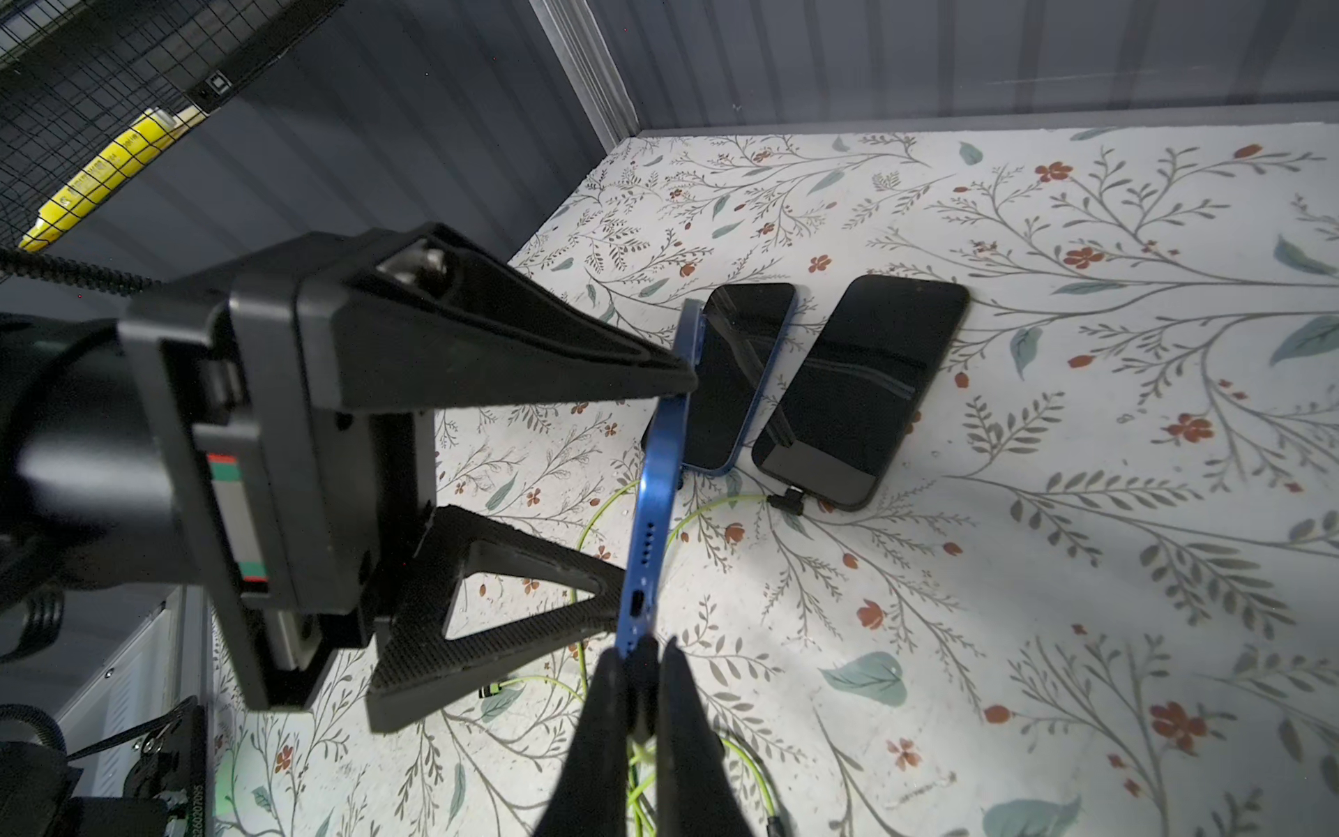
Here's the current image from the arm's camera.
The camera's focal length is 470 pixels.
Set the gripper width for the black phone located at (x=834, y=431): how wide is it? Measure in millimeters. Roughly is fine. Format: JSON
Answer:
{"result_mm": 69}
